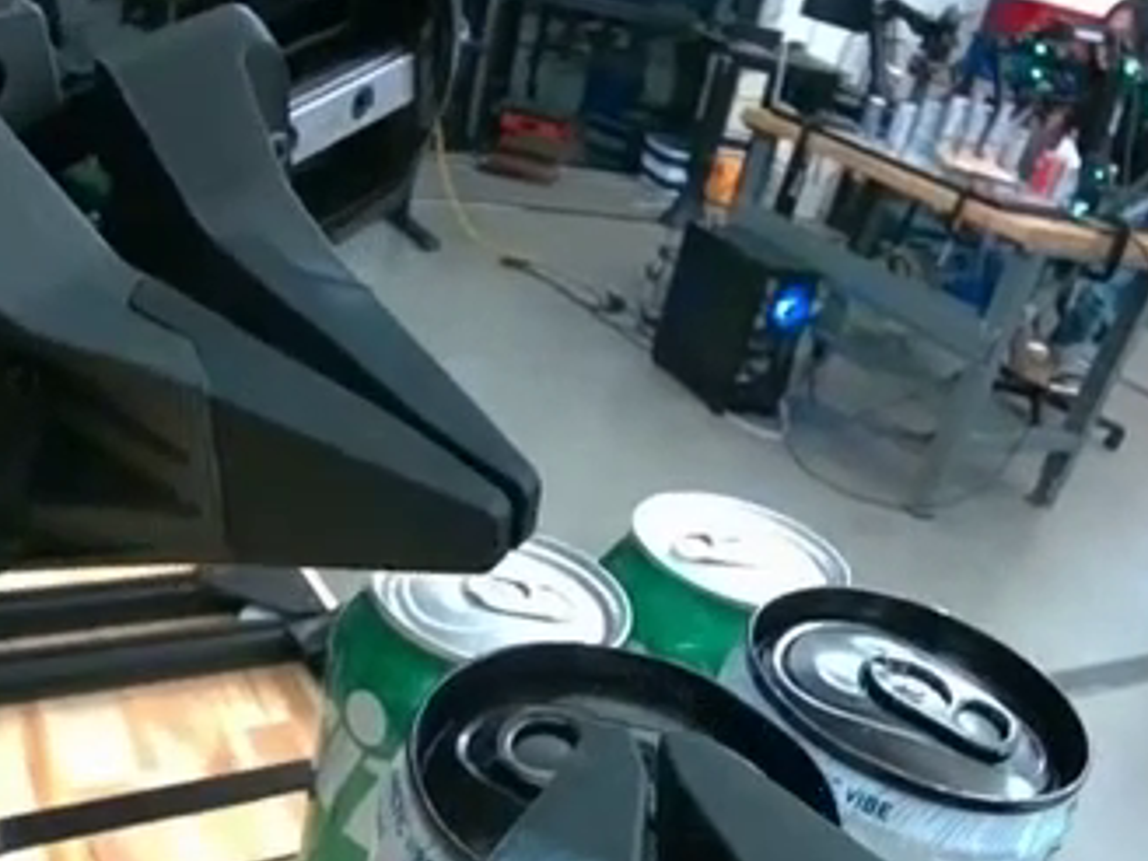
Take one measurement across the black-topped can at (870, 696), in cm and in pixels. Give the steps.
Physical size: about 5.5 cm
Endpoints: (758, 612), (1063, 841)
Size in pixels = sqrt((1063 - 758)^2 + (841 - 612)^2) = 381 px
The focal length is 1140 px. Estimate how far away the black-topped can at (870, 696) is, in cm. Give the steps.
Depth = focal length * physical size / size in pixels = 1140 * 5.5 / 381 = 16.5 cm
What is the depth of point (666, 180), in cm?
550.8
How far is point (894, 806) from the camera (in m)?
0.15
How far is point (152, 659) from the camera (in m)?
0.60
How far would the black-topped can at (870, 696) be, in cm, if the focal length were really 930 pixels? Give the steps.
Depth = focal length * physical size / size in pixels = 930 * 5.5 / 381 = 13.4 cm
